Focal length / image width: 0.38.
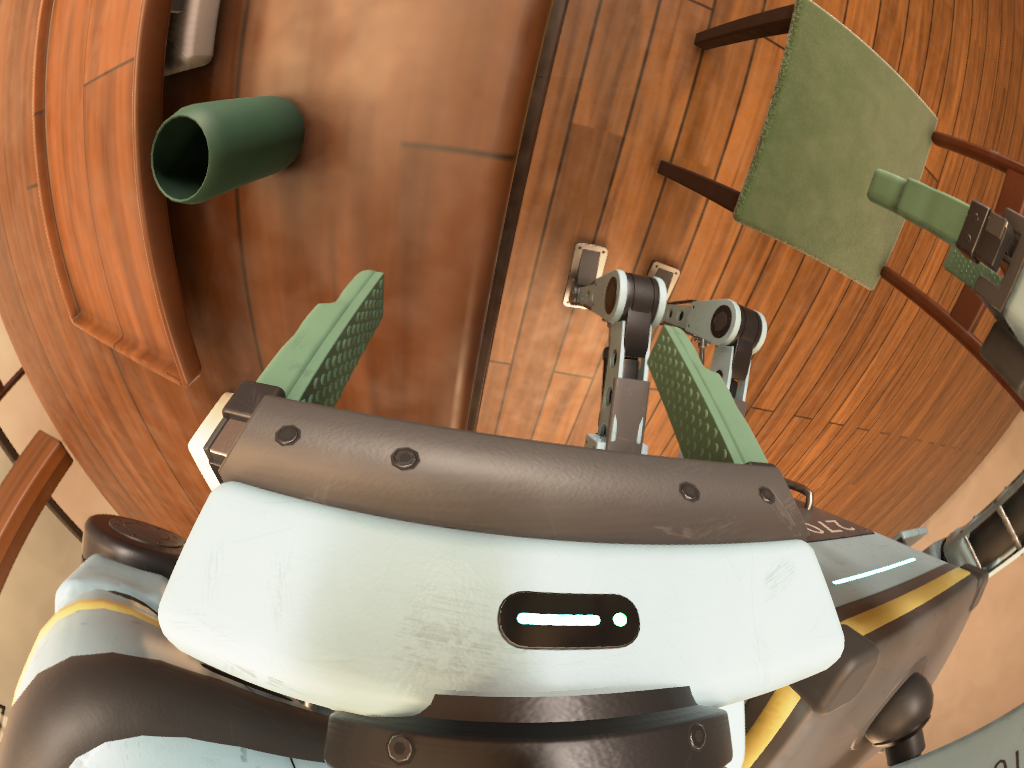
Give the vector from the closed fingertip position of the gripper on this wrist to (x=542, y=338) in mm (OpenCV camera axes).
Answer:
(90, -115, 1059)

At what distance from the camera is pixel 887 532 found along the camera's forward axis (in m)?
2.424

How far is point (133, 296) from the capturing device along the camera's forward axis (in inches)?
9.23

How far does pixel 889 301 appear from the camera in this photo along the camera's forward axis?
3.375ft

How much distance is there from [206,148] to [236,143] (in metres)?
0.070

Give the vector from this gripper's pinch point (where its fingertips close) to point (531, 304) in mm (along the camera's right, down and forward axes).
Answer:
(52, -208, 986)

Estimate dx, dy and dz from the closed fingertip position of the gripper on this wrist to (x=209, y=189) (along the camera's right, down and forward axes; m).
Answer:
(-0.168, -0.079, -0.001)

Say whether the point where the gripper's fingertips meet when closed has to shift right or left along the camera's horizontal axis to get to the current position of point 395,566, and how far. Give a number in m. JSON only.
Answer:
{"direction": "left", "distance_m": 0.020}

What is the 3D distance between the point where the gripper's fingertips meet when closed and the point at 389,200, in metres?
0.171

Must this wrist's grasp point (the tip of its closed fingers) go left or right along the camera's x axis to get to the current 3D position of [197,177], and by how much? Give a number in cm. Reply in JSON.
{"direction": "left", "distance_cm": 20.7}

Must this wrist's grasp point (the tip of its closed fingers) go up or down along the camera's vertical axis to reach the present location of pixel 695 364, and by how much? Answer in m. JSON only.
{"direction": "down", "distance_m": 0.019}

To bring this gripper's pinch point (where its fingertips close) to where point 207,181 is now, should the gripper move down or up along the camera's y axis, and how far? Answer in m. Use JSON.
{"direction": "up", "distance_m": 0.081}

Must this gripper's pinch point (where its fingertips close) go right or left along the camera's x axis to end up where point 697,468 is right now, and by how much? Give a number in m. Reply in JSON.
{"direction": "right", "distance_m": 0.032}

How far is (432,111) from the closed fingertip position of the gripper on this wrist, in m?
0.174

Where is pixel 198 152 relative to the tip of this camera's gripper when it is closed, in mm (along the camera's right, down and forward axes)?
(-211, -126, 17)

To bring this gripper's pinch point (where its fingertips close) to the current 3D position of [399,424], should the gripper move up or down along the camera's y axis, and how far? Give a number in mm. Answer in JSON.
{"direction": "down", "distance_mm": 33}

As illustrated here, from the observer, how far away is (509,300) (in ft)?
3.705

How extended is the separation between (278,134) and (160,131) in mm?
79

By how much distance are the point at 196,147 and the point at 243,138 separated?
61 mm

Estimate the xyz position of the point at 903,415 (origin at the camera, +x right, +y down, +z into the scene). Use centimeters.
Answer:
(220.4, 17.7, 141.9)
